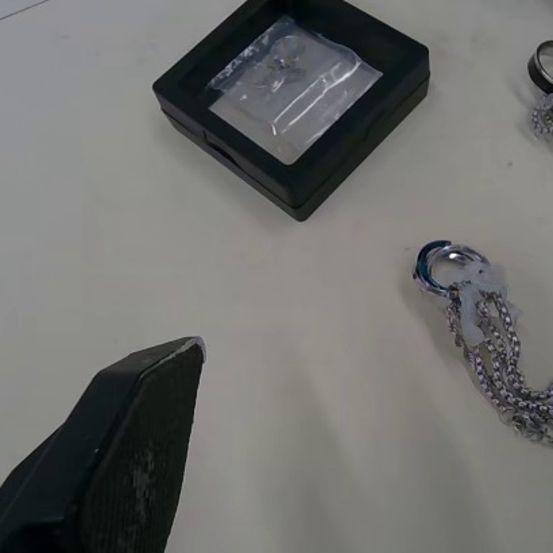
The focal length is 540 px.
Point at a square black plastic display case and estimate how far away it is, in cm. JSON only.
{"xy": [296, 188], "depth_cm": 16.0}
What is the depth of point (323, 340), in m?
0.160
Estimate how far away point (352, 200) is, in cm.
17.7
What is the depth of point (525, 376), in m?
0.150
